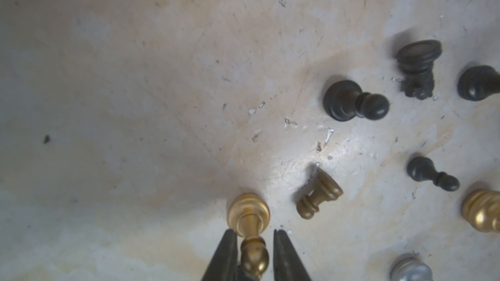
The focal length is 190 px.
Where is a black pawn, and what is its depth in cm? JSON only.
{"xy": [347, 104], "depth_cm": 9.8}
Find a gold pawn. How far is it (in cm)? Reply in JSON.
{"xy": [249, 211], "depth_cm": 10.9}
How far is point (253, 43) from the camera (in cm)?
9.5
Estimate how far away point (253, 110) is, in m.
0.10
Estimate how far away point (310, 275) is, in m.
0.13
